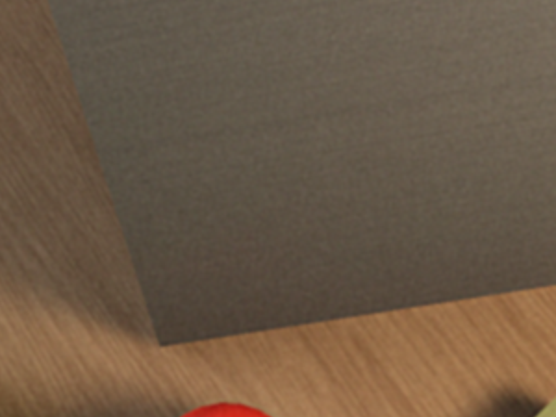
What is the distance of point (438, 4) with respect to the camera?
0.468 metres

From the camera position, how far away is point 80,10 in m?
0.430

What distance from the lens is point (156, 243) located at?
627 mm

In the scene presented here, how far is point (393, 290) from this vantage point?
74.6cm

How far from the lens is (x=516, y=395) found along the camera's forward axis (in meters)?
0.764

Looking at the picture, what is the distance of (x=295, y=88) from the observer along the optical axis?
50.7 centimetres

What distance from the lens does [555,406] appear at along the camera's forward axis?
732 millimetres

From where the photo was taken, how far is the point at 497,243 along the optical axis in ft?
2.308
